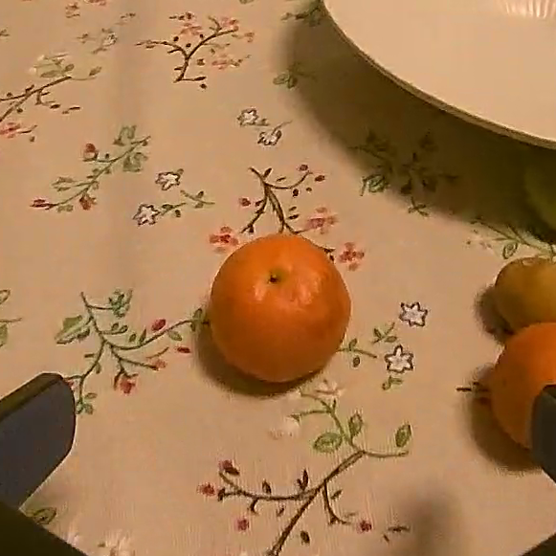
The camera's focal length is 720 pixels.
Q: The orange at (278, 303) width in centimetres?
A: around 4.1 centimetres
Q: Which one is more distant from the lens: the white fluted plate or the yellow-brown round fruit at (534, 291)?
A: the white fluted plate
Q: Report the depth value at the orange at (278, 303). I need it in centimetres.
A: around 19.6 centimetres
